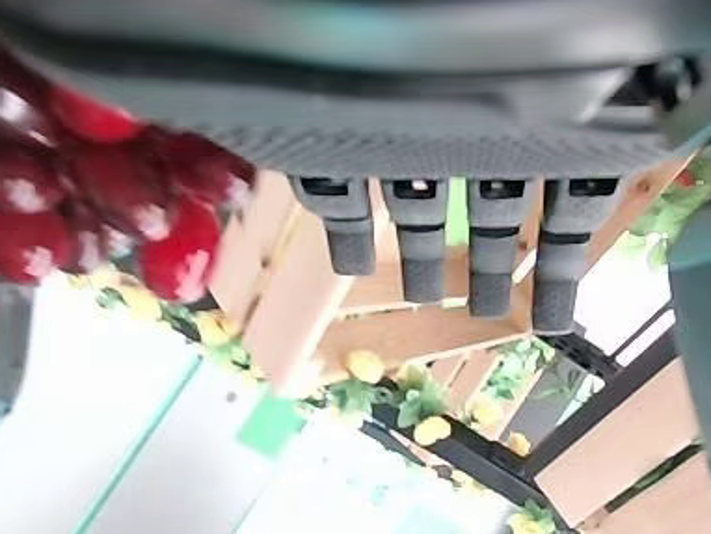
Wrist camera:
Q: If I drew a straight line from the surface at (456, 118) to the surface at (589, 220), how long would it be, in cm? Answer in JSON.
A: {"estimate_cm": 7.7}
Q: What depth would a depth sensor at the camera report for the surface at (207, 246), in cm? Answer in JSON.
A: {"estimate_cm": 18.7}
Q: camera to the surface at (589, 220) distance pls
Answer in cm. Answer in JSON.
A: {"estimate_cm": 13.0}
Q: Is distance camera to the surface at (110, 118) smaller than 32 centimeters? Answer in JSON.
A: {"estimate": true}
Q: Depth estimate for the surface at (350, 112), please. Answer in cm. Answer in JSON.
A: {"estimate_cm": 6.7}
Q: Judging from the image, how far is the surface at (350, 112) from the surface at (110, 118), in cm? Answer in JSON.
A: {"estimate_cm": 10.7}
